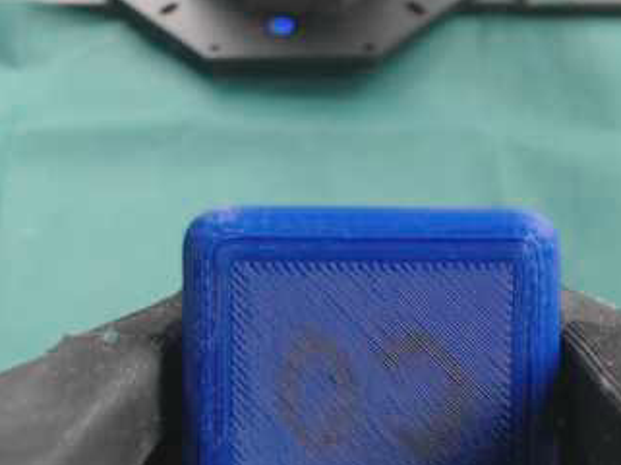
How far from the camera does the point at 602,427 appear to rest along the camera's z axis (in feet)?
0.415

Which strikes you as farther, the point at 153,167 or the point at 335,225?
the point at 153,167

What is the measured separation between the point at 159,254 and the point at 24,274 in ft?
0.195

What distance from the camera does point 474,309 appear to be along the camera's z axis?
0.137m

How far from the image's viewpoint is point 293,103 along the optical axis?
24.12 inches

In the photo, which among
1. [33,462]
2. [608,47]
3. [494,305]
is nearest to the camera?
[33,462]

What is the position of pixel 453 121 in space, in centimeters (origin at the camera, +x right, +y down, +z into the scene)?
(7.0, -5.5, 60.6)

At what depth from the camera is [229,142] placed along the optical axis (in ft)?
1.955

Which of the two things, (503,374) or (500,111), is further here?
(500,111)

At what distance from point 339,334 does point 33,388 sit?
0.035m

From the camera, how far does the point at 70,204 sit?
571mm

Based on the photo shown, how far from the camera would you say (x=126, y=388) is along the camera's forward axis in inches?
4.91

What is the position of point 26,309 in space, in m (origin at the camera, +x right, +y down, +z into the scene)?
(-0.122, 0.033, 0.532)

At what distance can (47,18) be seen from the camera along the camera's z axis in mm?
646

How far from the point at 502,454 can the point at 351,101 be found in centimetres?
48.5

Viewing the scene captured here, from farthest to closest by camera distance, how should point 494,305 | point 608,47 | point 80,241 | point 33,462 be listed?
1. point 608,47
2. point 80,241
3. point 494,305
4. point 33,462

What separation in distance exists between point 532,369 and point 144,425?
0.043 meters

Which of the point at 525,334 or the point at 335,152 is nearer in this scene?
the point at 525,334

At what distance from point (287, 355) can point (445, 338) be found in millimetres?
18

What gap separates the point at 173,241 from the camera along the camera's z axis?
557 mm

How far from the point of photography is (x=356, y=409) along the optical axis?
138mm

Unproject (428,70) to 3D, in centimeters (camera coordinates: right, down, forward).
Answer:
(6.0, -8.2, 62.7)
